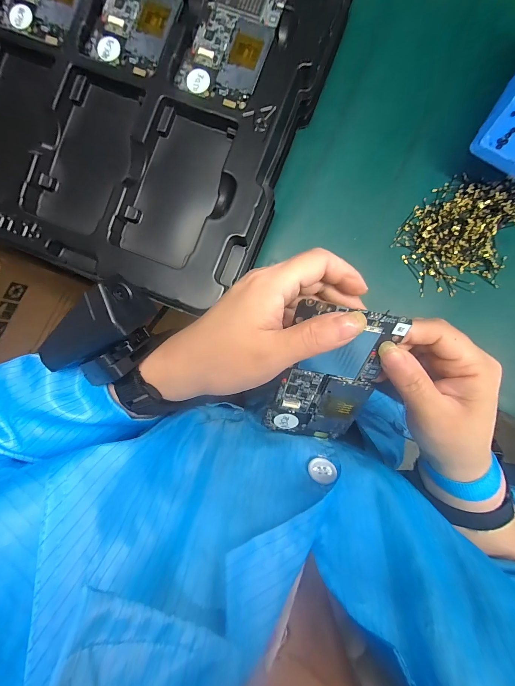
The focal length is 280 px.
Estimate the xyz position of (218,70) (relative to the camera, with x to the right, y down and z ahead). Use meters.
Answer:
(-0.034, -0.233, 0.244)

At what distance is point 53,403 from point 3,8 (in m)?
0.352

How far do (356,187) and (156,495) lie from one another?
31.4 cm

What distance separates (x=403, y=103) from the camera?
277 millimetres

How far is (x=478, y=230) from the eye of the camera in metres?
0.272

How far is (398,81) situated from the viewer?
276mm

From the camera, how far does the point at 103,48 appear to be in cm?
24.9

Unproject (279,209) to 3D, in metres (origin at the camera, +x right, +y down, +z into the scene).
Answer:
(0.022, -0.134, 0.286)

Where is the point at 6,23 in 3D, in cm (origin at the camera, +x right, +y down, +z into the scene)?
(-22.1, -28.0, 24.8)

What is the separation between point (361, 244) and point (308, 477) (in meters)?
0.223

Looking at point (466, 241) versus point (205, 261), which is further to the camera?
point (466, 241)

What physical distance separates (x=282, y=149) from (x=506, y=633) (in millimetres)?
359

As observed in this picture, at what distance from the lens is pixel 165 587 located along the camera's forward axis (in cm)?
12.5

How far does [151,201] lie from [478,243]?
0.311 meters

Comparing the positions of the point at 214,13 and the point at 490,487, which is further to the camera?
the point at 214,13

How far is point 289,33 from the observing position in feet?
0.788

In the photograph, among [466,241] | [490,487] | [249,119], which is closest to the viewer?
[490,487]

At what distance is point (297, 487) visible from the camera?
18.5cm

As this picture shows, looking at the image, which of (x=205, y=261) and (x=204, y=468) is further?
(x=205, y=261)

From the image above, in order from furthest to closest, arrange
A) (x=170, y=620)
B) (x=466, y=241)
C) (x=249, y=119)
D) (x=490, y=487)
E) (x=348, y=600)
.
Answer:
(x=466, y=241)
(x=249, y=119)
(x=490, y=487)
(x=348, y=600)
(x=170, y=620)

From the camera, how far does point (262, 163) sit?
23.8 centimetres

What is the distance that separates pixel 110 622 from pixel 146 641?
21 mm

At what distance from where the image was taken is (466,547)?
7.19 inches
